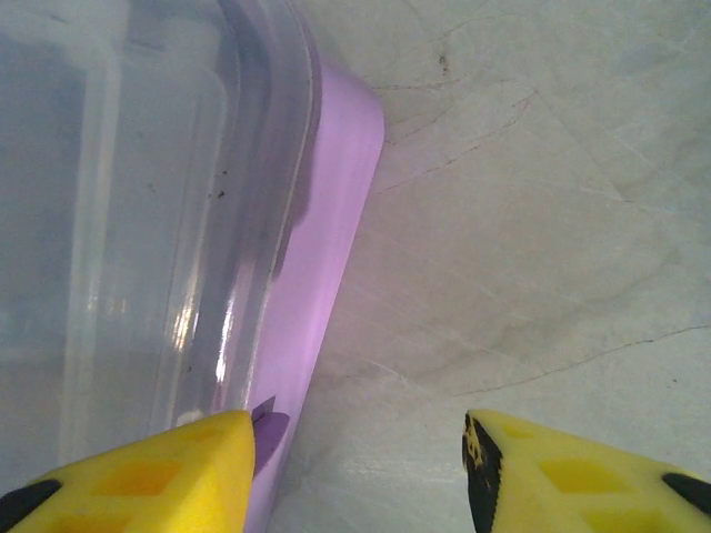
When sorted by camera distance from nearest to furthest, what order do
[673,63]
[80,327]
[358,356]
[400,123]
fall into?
[673,63], [400,123], [358,356], [80,327]

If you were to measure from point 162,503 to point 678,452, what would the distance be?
0.472 ft

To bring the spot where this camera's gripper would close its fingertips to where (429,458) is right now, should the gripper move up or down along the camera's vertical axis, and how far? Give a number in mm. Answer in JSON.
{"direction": "down", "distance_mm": 36}

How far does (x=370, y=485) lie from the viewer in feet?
0.572

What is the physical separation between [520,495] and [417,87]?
0.118 m

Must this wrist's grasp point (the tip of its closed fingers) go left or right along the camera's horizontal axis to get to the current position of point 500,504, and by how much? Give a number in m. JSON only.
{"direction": "right", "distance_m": 0.023}

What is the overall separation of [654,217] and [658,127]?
0.024m

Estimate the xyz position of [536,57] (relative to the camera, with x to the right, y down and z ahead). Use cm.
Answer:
(5.3, -6.0, 12.4)

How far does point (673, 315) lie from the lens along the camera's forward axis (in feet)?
0.403

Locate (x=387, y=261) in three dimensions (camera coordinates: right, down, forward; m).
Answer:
(0.013, -0.002, 0.153)

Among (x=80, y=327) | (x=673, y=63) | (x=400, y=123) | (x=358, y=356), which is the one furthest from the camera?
(x=80, y=327)

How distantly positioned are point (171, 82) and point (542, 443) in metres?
0.175

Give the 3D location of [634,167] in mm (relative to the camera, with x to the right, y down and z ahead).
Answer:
(79, -28, 120)

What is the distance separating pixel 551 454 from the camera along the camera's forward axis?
6.9 cm

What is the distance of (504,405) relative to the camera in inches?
5.78

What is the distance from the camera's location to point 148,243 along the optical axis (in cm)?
19.0

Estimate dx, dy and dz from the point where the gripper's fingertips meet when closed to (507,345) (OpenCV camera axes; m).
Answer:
(0.050, -0.009, 0.050)

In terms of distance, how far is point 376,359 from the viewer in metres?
0.163

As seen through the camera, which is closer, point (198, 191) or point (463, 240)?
point (463, 240)

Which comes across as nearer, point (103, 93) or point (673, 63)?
point (673, 63)

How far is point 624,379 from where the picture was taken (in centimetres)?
13.1

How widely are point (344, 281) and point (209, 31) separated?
105 millimetres

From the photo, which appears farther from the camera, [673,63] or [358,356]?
[358,356]

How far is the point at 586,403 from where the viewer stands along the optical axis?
13.7cm

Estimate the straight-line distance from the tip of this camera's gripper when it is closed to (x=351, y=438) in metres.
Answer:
0.087

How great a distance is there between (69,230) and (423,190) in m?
0.169

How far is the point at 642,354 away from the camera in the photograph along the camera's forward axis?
0.128 metres
